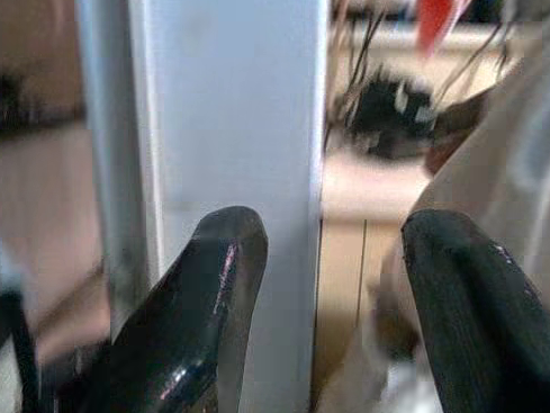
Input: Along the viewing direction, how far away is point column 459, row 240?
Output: Maybe 7.7 centimetres.
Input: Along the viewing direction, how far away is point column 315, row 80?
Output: Maybe 28.2 centimetres.
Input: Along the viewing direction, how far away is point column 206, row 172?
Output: Maybe 29.2 centimetres.
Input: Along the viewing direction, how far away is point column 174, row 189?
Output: Maybe 29.3 centimetres.
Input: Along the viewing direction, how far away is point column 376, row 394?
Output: Maybe 27.0 centimetres.
